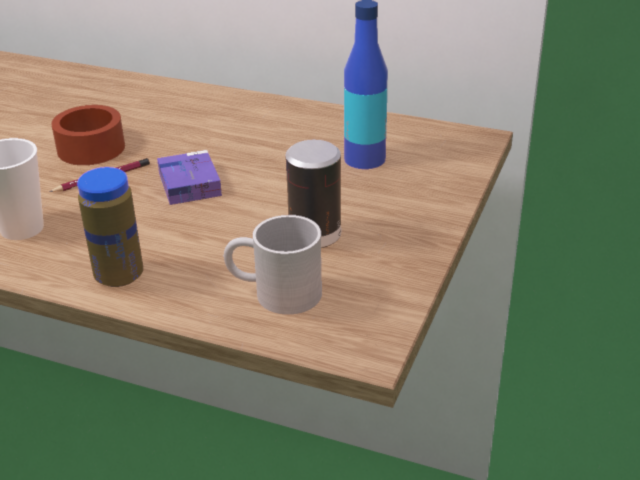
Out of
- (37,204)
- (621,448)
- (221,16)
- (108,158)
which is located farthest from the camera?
(621,448)

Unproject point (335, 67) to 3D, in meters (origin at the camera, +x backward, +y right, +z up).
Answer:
(-1.565, 0.026, 0.294)

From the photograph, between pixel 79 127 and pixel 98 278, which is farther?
pixel 79 127

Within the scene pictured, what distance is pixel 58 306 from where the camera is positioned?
1066 mm

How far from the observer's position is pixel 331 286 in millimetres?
1078

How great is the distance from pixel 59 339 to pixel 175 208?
3.829 feet

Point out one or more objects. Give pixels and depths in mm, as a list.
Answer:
- jar (110,226): 1030 mm
- mug (283,271): 1002 mm

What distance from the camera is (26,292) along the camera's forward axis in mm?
1079

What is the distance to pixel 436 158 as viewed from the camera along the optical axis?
132.3cm

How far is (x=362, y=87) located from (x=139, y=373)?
1224 mm

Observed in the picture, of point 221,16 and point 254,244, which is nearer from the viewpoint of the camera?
point 254,244

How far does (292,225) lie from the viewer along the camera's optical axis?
3.459 ft

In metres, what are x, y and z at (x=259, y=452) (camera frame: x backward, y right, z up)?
(-2.058, -0.136, -0.476)

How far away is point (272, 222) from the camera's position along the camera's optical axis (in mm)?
1047

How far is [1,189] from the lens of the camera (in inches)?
43.98

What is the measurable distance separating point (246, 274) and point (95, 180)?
20.0cm

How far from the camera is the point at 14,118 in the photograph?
1453 millimetres

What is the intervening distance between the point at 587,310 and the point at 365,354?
161.5cm
